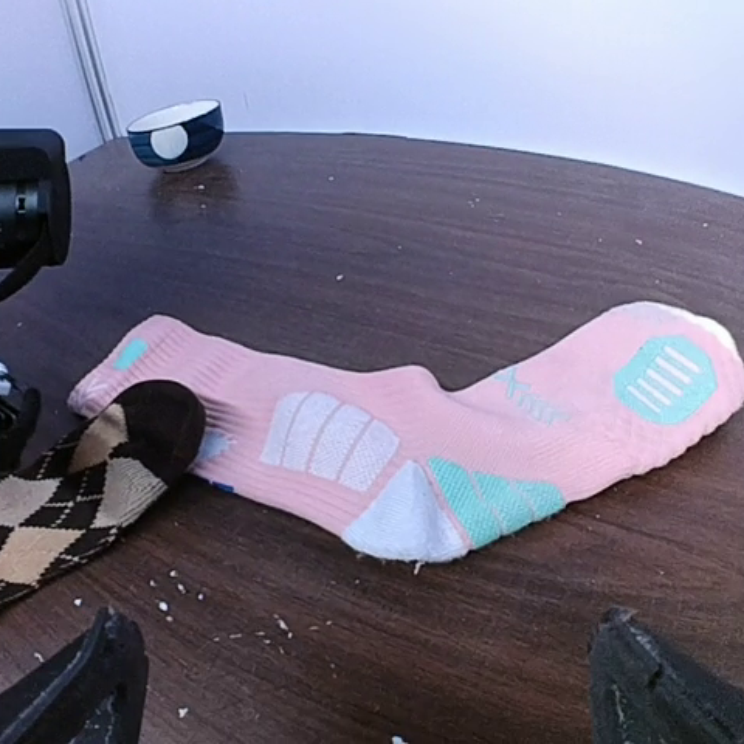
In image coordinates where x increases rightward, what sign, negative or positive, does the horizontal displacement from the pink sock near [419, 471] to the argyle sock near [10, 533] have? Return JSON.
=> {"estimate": "negative"}
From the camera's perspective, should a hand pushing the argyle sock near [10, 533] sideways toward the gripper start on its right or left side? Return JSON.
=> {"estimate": "left"}
